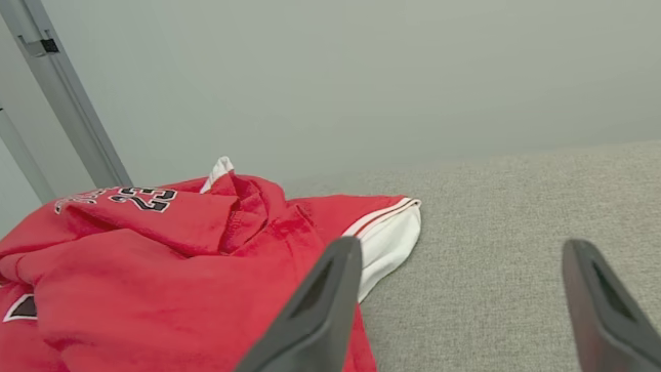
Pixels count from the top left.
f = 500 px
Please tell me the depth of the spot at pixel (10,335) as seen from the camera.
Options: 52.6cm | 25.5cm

25.5cm

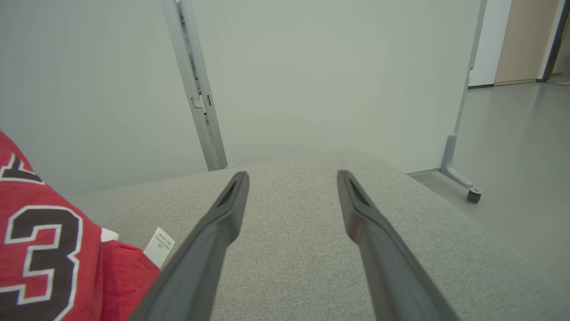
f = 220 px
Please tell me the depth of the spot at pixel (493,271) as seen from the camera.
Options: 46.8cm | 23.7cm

23.7cm

